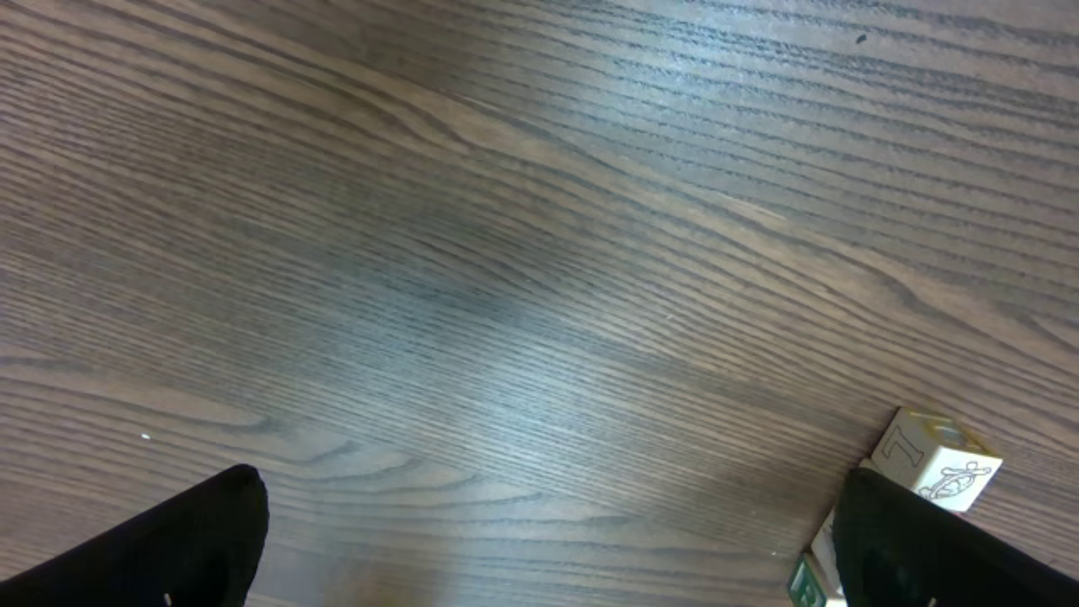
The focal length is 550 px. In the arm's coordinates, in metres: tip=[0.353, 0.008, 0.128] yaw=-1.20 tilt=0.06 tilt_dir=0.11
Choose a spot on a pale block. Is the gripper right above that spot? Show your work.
Pale block: pixel (931, 456)
Where the gripper would land: (535, 257)
Error right in the picture ≈ 0.167 m
Error up in the picture ≈ -0.079 m
Picture right, in the arm's axes = (cos(yaw), sin(yaw)) = (cos(-1.20), sin(-1.20)) = (0.362, -0.932)
Picture up, in the arm's axes = (-sin(yaw), cos(yaw)) = (0.932, 0.362)
Move = error right × picture right + error up × picture up = 0.167 × (0.362, -0.932) + (-0.079) × (0.932, 0.362) = (-0.013, -0.184) m
New position = tip + move = (0.353, 0.008) + (-0.013, -0.184) = (0.340, -0.176) m
Distance to move = √((-0.013)² + (-0.184)²) = 0.184 m
Lined up (within 0.02 m)? 0.184 ≥ 0.02, so no
